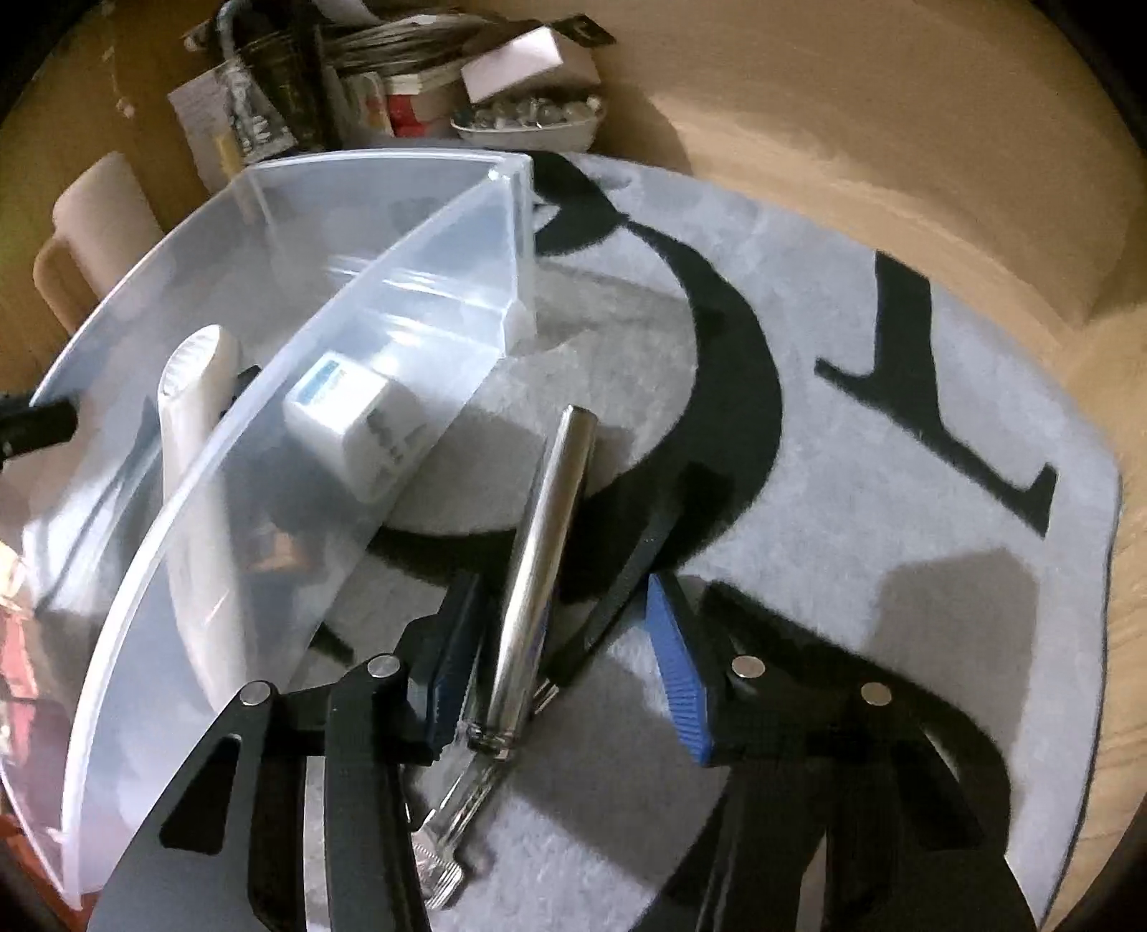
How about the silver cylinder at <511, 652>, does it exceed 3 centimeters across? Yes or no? no
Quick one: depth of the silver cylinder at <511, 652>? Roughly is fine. Its depth is about 10 centimeters.
